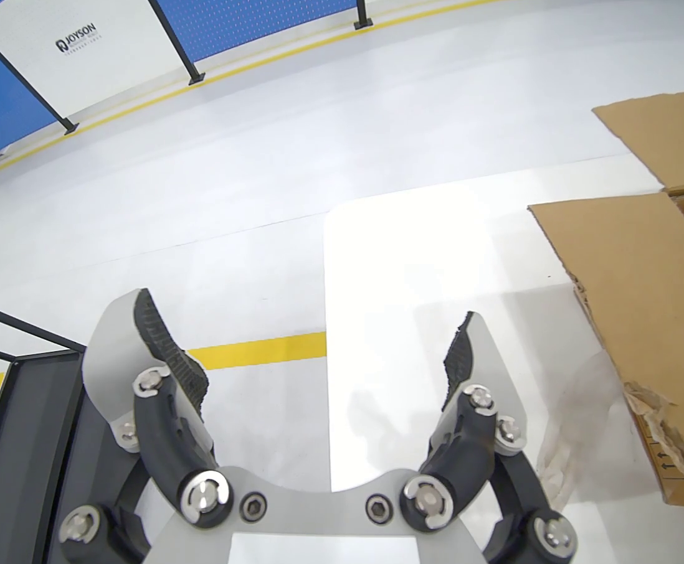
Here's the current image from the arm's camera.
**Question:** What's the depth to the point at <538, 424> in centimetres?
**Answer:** 31 cm

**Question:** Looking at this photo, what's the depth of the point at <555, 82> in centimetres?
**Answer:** 159 cm

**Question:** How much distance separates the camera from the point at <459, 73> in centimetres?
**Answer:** 176 cm

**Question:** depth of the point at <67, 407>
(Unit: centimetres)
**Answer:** 71 cm

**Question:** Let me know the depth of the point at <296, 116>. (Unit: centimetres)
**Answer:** 183 cm

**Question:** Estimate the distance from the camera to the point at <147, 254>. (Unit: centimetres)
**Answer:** 146 cm

